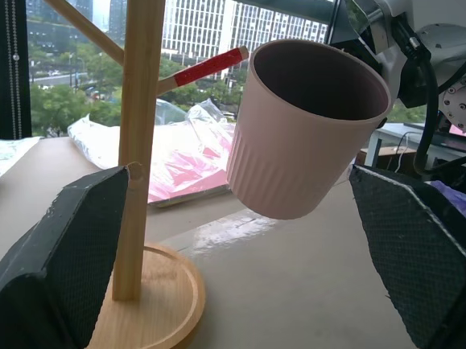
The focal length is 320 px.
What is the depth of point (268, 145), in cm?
18.4
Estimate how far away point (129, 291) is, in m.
0.243
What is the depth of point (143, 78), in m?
0.177
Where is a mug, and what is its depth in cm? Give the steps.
Pixel: (286, 155)
Endpoints: (244, 88), (347, 166)
Apparent size = sqrt((347 - 244)**2 + (166 - 88)**2) = 129 px
Real size ~ 7.6 cm
Distance = focal length * real size / apparent size = 320 * 7.6 / 129 = 18.9 cm
